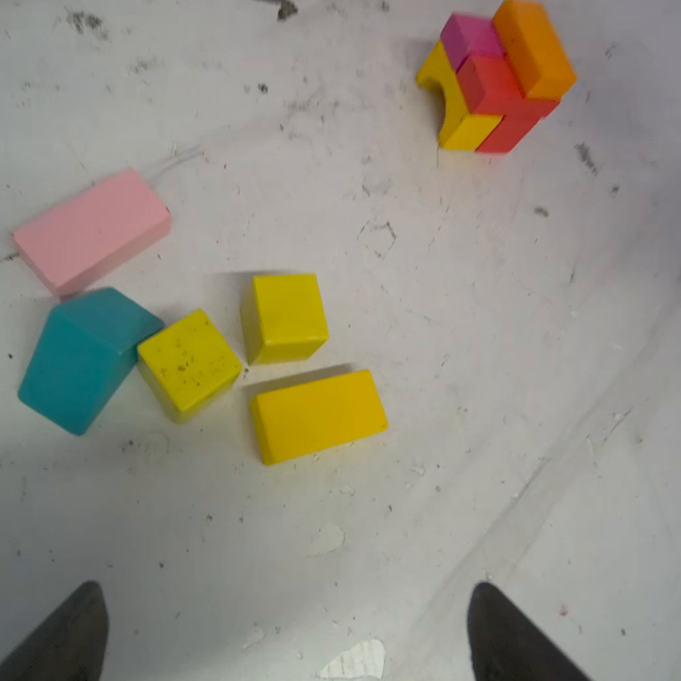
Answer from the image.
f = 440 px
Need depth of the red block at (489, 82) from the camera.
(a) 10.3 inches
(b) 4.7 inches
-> a
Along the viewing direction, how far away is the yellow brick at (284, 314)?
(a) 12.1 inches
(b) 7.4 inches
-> b
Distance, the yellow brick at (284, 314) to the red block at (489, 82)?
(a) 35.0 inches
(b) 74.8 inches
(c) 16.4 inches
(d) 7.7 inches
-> d
